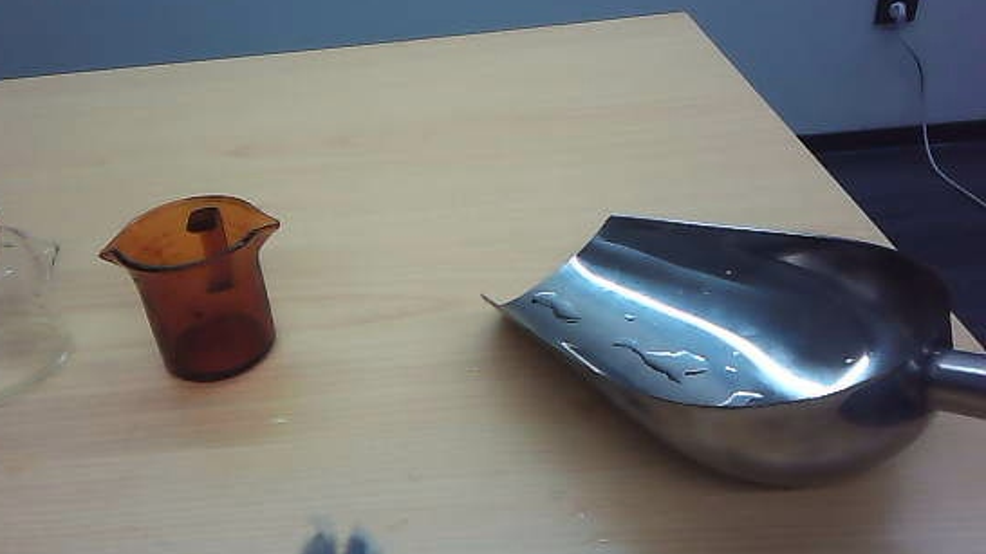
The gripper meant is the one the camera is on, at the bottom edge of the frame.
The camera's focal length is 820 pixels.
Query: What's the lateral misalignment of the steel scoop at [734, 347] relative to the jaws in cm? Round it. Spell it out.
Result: thirteen centimetres to the right
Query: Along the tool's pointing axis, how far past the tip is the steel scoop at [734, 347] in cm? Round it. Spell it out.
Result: nineteen centimetres
